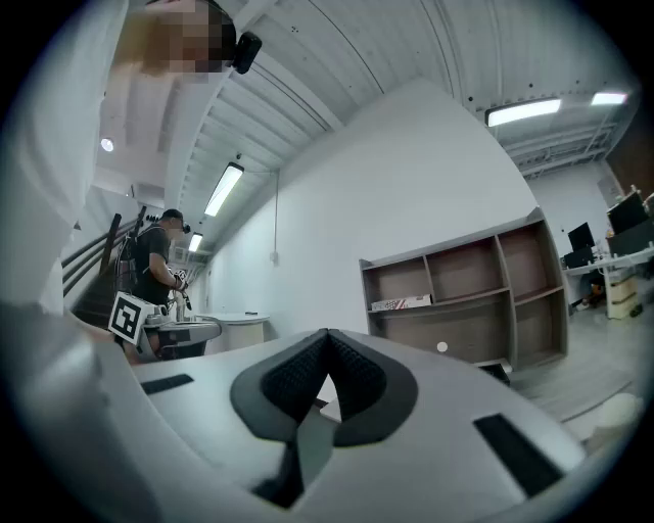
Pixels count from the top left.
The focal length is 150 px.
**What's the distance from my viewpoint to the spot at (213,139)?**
About 1405 millimetres

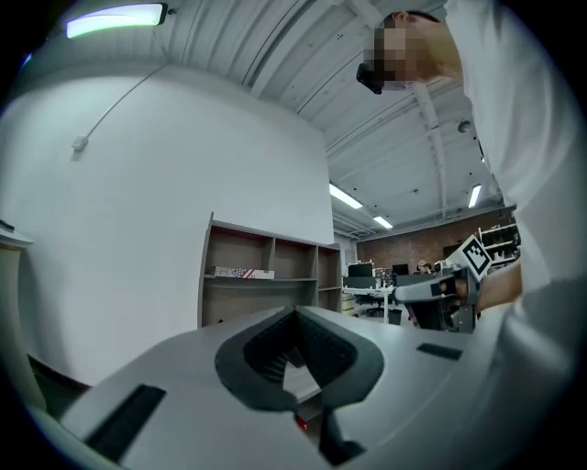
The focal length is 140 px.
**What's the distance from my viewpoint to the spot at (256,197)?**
About 863 millimetres

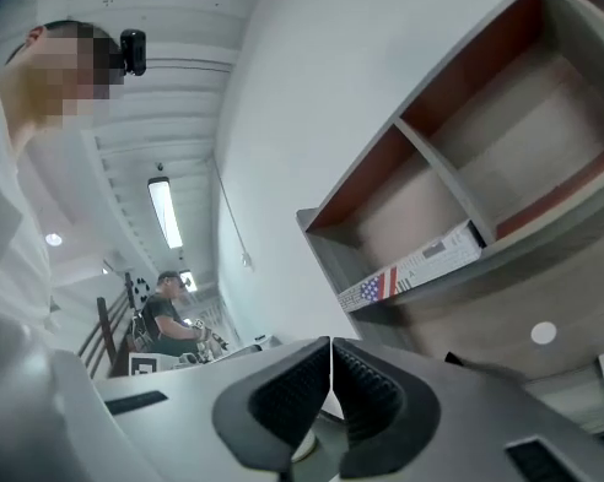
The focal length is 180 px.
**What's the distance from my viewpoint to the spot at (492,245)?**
About 141 millimetres

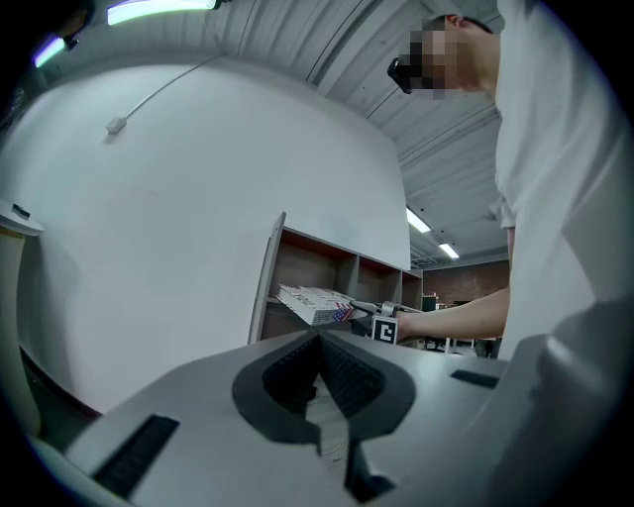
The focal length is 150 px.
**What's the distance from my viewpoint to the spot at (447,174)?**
About 1662 millimetres

